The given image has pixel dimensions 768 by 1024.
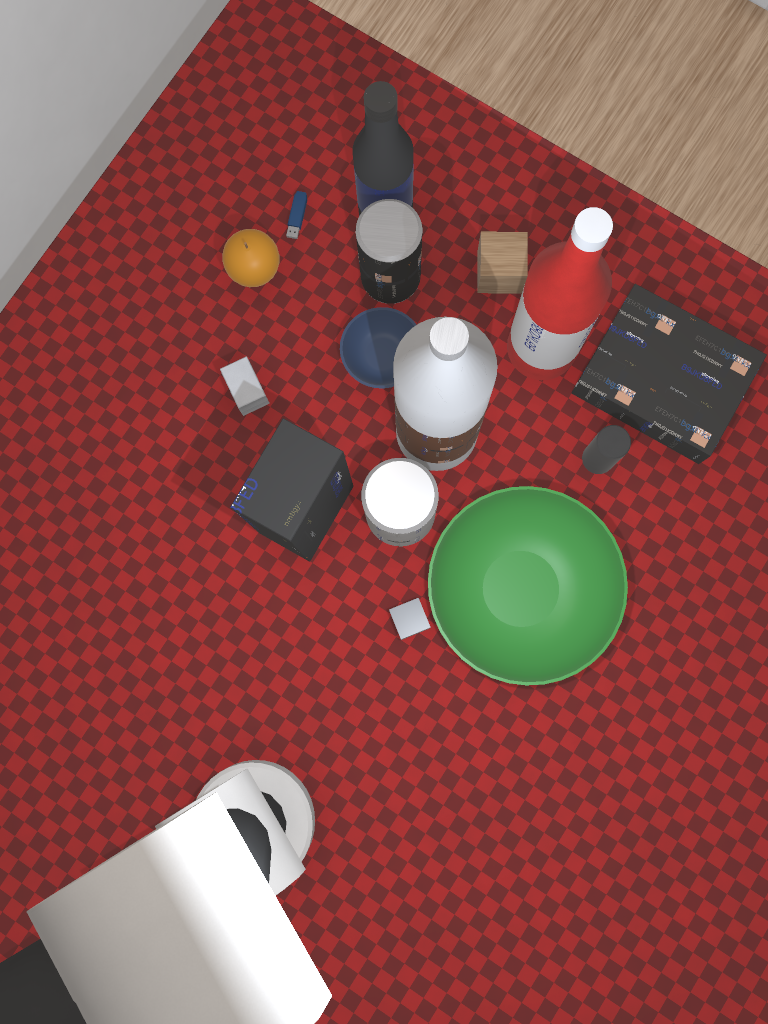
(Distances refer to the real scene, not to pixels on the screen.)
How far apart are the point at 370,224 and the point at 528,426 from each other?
0.271 m

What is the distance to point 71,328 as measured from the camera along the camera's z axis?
109.1 cm

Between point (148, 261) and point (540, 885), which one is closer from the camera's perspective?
point (540, 885)

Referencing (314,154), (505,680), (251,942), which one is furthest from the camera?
(314,154)

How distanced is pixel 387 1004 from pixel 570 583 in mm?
458

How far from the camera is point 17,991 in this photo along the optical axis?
428 millimetres

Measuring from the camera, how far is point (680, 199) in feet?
6.611

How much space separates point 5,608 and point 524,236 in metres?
0.676

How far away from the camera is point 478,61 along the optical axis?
2.072 metres

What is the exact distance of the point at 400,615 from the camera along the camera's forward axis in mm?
1003

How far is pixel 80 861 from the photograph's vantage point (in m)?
1.004

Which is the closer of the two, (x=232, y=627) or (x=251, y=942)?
(x=251, y=942)

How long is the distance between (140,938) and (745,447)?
854mm

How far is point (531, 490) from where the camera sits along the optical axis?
993mm

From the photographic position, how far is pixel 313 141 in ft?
3.669

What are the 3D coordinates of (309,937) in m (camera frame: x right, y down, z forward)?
(-0.075, 0.426, 0.988)

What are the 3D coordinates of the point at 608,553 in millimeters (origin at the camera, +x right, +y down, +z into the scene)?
(227, 42, 997)
